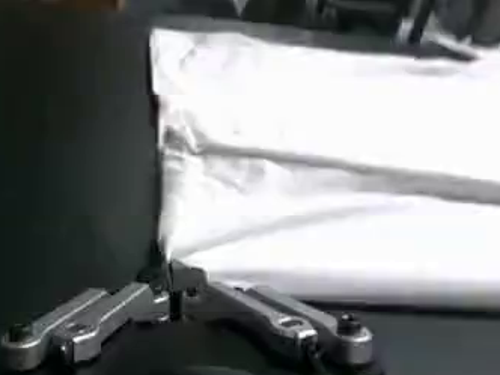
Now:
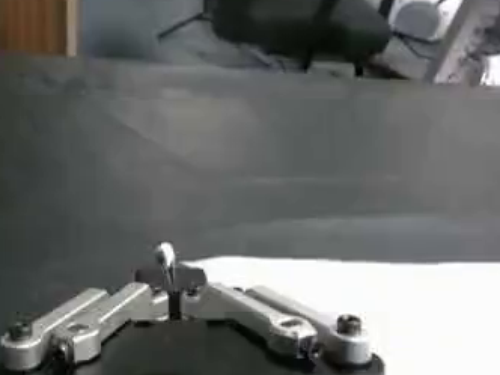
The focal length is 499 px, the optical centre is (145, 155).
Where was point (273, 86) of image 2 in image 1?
[254, 29]
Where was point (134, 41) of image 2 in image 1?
hidden
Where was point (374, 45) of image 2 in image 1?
hidden
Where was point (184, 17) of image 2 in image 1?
hidden
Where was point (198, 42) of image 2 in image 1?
hidden
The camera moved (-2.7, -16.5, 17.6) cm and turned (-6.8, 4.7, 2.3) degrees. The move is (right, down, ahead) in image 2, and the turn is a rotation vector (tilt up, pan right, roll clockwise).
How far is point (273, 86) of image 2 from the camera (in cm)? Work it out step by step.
Same point in image 1: (254, 29)
Lens distortion: small
Corrected for the turn = (254, 29) rotated by (6.8, -4.7, -2.3) degrees = (209, -38)
Shift in y = -38 − 86 = -124 px
Pixels from centre = -38 − 155 = -193 px
Depth = (focal length × move down − pixels from centre × move ahead) / shift = (499 × (-16.5) − (-193) × 17.6) / (-124) = (-8233.5 − (-3396.8)) / (-124) = -4836.7 / (-124) = 39.0 cm
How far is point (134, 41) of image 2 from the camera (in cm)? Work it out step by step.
Same point in image 1: hidden, so can't triangulate
Depth by eye ≈ 237.9 cm
